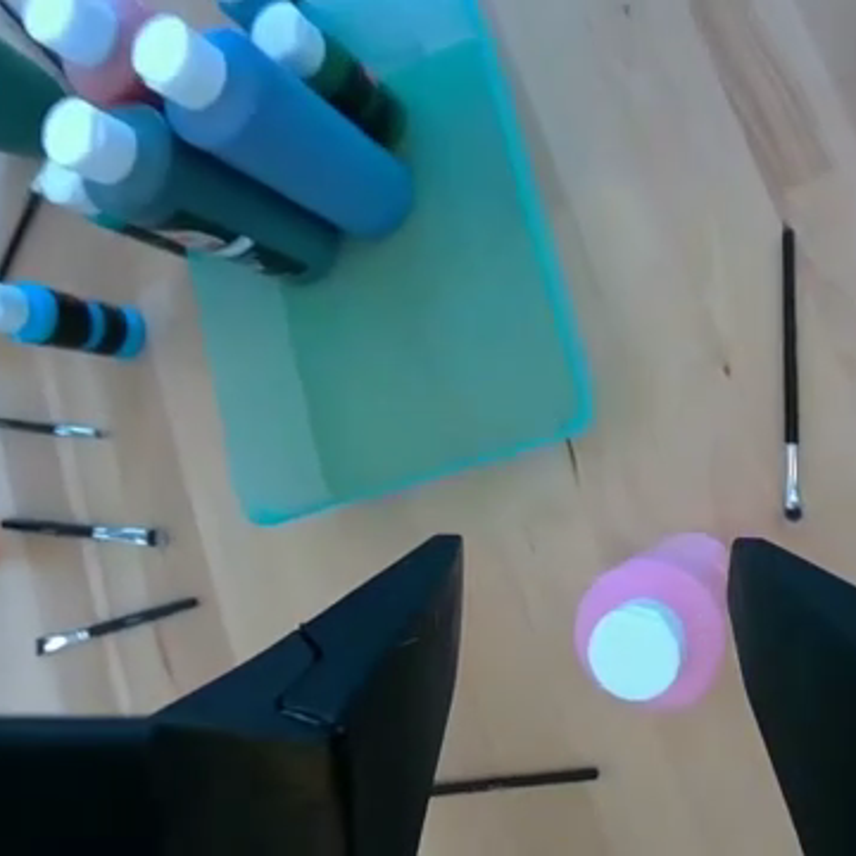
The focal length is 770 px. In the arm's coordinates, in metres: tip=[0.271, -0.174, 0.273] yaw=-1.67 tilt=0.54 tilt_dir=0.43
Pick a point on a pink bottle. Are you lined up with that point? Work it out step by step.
Pink bottle: pixel (650, 621)
Where the gripper would land: (715, 537)
Gap right in the image ≈ -0.010 m
Gap up in the image ≈ -0.022 m
Image right, in the arm's axes = (cos(yaw), sin(yaw)) = (cos(-1.67), sin(-1.67)) = (-0.099, -0.995)
Image up, in the arm's axes = (-sin(yaw), cos(yaw)) = (0.995, -0.099)
Move = gap right * image right + gap up * image up = -0.010 * (-0.099, -0.995) + (-0.022) * (0.995, -0.099) = (-0.021, 0.012) m
New position = tip + move = (0.271, -0.174) + (-0.021, 0.012) = (0.250, -0.162) m
Distance to move = sqrt((-0.021)^2 + 0.012^2) = 0.024 m
Lined up (within 0.02 m)? 0.024 >= 0.02, so no
